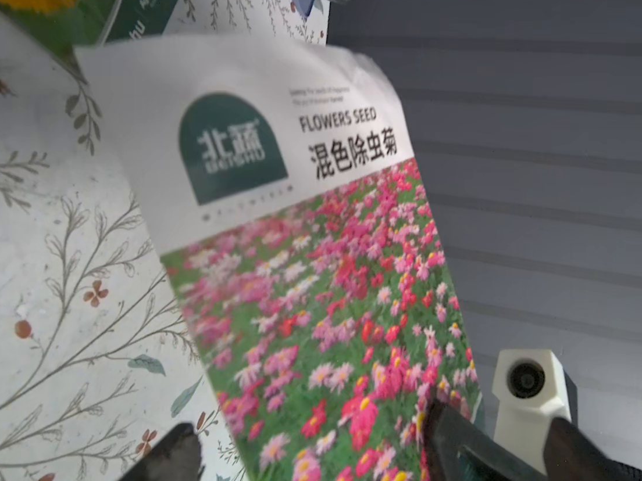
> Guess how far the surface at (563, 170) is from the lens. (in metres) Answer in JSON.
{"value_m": 0.401}
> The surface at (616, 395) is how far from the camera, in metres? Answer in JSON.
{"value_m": 0.404}
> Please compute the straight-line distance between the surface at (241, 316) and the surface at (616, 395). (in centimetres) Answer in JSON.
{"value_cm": 48.3}
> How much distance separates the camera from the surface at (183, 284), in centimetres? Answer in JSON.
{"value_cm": 8.7}
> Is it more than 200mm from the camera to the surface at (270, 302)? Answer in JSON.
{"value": false}
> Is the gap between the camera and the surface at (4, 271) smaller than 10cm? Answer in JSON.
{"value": false}
